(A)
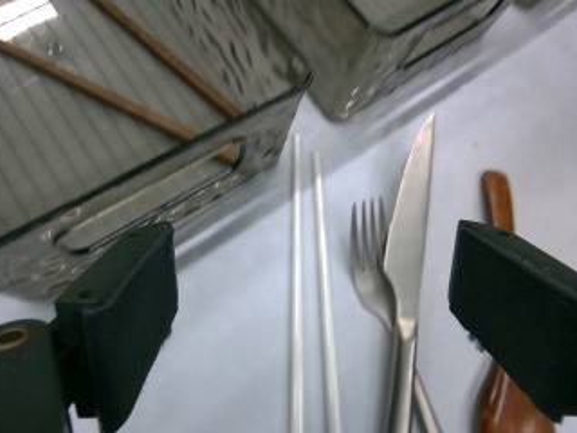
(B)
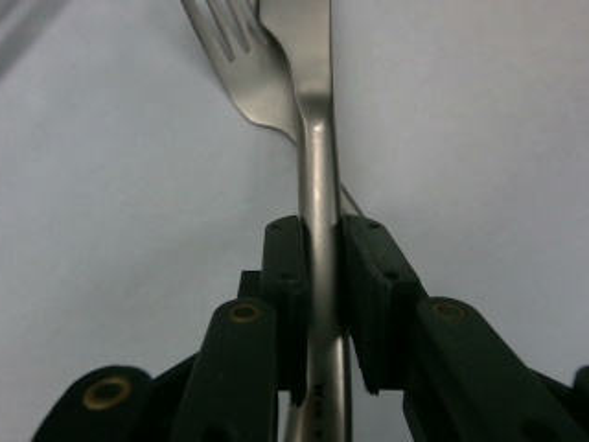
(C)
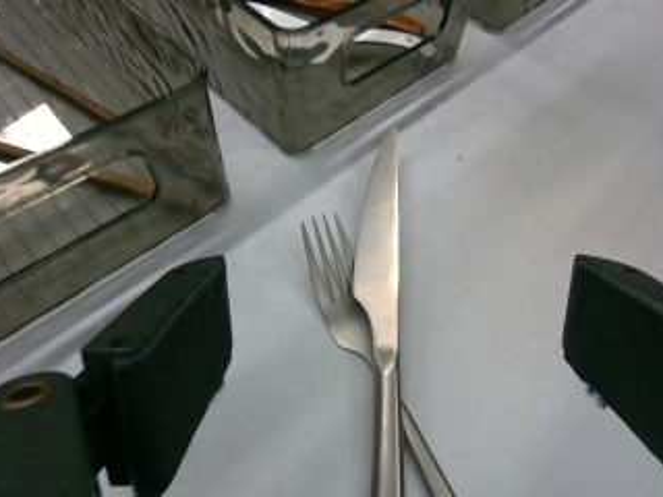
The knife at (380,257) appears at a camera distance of 8.1 in.
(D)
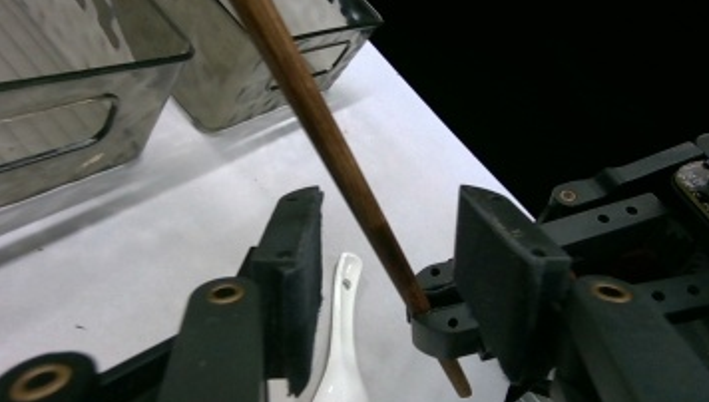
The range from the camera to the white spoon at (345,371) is 8.9 in.
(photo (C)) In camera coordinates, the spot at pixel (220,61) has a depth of 9.7 in.
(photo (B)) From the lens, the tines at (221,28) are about 4.7 in away.
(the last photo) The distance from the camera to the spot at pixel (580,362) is 2.6 in.
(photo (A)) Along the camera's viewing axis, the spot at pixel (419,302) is 8.0 in out.
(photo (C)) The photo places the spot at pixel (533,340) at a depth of 7.9 in.
